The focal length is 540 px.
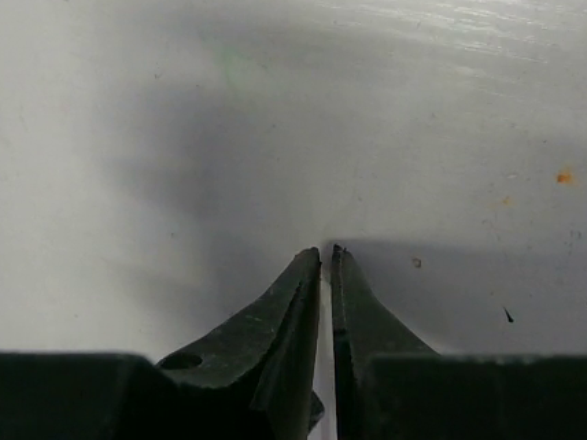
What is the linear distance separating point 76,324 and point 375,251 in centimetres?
16.5

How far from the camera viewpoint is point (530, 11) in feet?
0.32

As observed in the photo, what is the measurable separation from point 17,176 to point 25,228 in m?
0.03

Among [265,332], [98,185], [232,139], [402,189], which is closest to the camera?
[265,332]

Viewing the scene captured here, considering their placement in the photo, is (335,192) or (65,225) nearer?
(335,192)

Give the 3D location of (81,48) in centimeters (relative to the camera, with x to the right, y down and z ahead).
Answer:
(-6.7, -5.5, 17.5)

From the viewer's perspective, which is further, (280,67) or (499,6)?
(280,67)

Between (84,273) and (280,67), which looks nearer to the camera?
(280,67)

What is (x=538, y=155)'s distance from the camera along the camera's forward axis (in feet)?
0.36

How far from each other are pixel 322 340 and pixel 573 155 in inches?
2.55

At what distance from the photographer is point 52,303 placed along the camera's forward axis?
0.837ft

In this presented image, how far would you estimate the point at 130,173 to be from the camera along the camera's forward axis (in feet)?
0.61

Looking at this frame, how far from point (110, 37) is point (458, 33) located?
0.11 metres

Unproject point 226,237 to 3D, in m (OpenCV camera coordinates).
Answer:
(-0.021, 0.005, 0.173)

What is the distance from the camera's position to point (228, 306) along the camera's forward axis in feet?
0.61

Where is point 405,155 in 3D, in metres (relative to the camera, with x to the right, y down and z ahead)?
(0.027, -0.015, 0.127)

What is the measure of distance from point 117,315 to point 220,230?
0.269 ft

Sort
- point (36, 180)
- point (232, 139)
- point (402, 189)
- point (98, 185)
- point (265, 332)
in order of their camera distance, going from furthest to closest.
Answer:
point (36, 180)
point (98, 185)
point (232, 139)
point (402, 189)
point (265, 332)

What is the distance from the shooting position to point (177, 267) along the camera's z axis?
0.635 ft

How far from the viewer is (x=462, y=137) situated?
4.60 inches

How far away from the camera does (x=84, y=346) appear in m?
0.26

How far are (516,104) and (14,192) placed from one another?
207 mm

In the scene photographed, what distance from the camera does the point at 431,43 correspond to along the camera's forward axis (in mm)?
112
